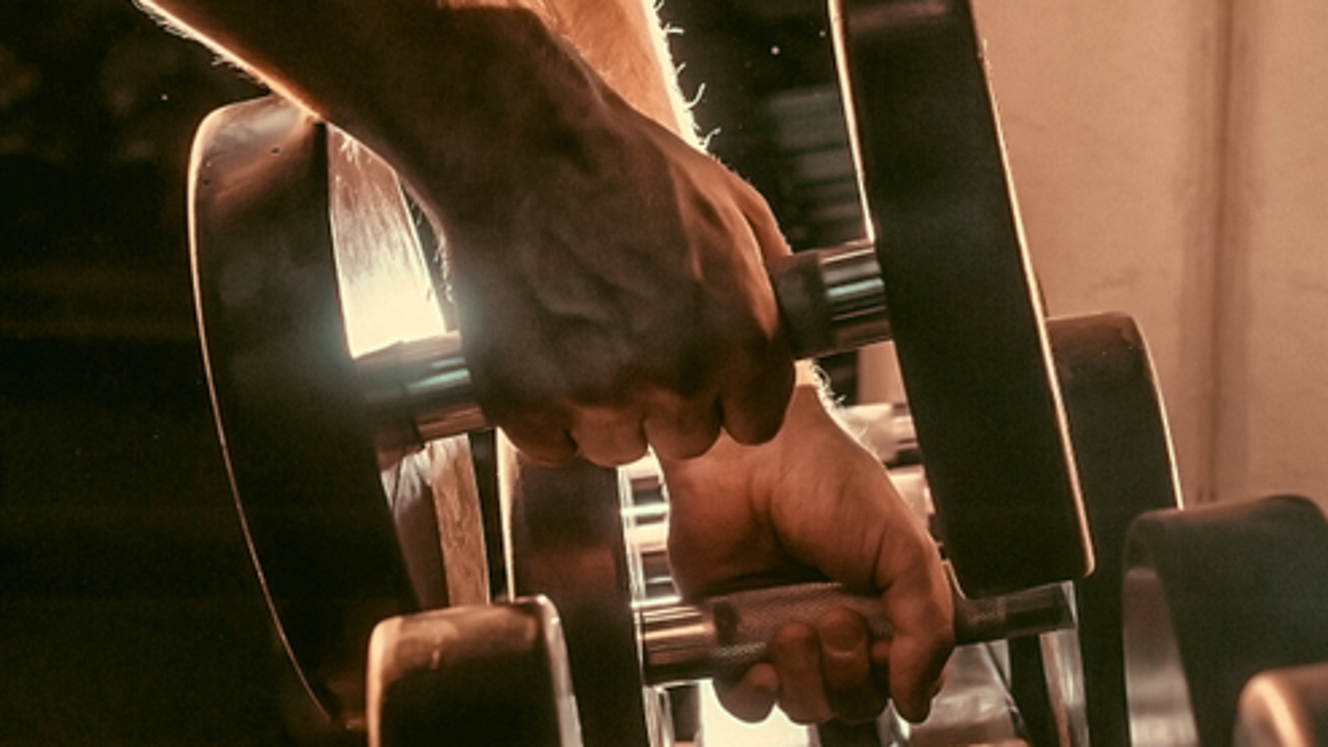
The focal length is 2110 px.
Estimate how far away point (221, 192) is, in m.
0.613
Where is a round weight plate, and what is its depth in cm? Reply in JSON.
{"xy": [958, 272], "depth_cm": 57.0}
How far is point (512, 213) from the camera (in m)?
0.572
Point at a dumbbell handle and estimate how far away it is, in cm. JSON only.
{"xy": [805, 313], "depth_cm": 60.2}
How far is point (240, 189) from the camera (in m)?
0.611
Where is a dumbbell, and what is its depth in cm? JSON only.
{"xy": [829, 304], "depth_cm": 59.7}
